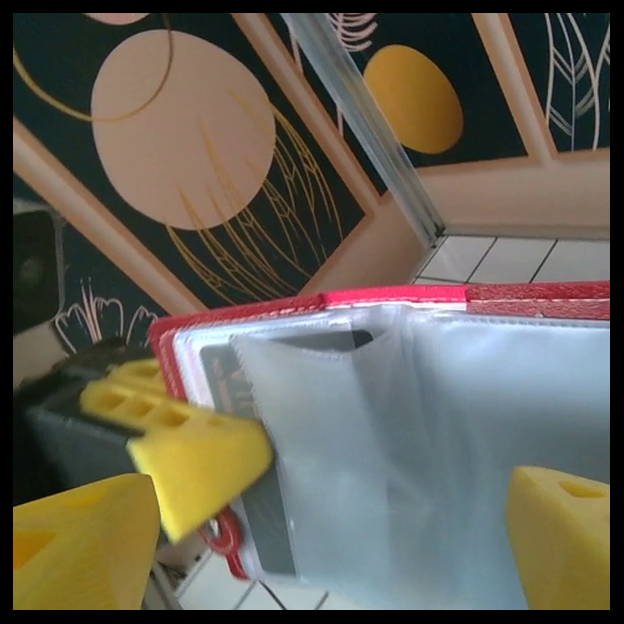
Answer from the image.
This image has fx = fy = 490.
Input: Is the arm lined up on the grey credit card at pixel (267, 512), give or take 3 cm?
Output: Nope
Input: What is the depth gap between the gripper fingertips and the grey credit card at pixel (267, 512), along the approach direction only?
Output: ~4.6 cm
